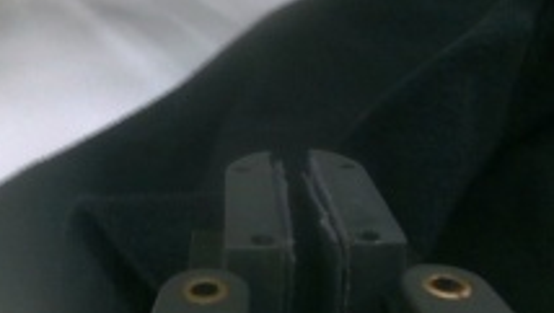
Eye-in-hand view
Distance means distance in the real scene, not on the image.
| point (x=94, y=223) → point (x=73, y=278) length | 18 mm |
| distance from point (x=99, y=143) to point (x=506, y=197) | 137 mm |
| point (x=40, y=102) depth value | 227 mm |
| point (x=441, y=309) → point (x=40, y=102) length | 202 mm |
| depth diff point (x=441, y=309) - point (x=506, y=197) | -118 mm |
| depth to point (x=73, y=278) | 160 mm |
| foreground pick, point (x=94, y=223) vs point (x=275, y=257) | point (x=275, y=257) |
